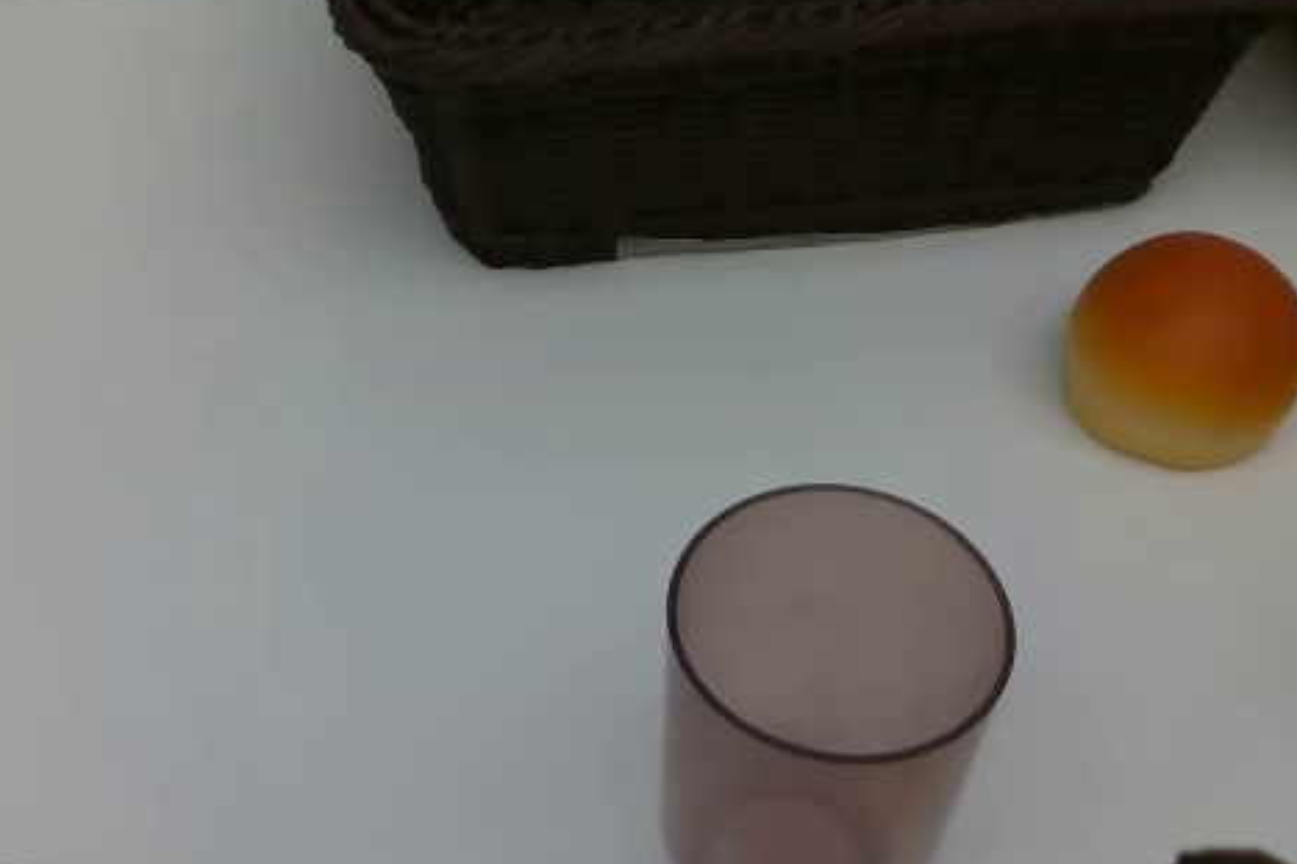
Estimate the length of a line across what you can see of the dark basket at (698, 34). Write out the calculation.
Real span ≈ 25.2 cm
Edges: (351, 47), (1245, 47)
Span in pixels = 1245 - 351 = 894 px
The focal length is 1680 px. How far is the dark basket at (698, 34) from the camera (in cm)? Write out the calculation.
Distance from the camera = focal length × real span / span in pixels = 1680 × 25.2 / 894 = 47.4 cm
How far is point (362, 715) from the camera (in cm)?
43.1
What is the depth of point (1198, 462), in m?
0.478
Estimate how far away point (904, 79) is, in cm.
48.1
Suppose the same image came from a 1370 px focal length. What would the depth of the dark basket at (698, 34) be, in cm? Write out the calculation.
Distance from the camera = focal length × real span / span in pixels = 1370 × 25.2 / 894 = 38.6 cm
